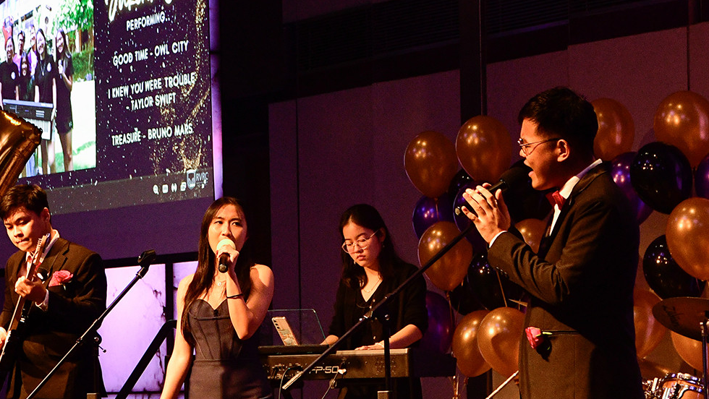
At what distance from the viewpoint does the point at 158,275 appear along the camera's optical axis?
912 centimetres

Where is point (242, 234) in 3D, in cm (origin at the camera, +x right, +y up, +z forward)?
(-38, -12, 436)

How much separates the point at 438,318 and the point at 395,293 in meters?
2.84

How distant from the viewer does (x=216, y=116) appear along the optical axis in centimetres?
852

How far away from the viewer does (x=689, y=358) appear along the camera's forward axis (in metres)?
5.26

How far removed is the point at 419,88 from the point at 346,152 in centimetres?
65

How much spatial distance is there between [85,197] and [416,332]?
3940 mm

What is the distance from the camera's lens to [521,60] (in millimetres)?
7013

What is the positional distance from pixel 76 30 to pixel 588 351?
6.26 metres

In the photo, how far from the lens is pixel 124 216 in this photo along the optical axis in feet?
27.9

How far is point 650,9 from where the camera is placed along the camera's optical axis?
21.0 feet

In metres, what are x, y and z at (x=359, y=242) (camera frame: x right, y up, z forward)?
(0.02, -0.19, 5.58)

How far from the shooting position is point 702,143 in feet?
18.0

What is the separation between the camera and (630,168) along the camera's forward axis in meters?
5.49

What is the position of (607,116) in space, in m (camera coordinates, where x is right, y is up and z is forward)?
(1.10, 0.36, 5.72)

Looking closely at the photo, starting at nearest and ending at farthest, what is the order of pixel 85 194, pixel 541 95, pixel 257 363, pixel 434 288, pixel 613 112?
pixel 541 95 < pixel 257 363 < pixel 613 112 < pixel 434 288 < pixel 85 194

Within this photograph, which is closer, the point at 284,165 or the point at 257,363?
the point at 257,363

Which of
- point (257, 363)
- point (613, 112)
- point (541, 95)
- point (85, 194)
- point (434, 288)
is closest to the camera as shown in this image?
point (541, 95)

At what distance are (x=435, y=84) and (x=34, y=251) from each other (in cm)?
301

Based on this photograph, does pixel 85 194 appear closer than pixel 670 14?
No

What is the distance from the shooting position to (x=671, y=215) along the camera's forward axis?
208 inches

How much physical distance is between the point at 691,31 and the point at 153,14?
3.70 metres
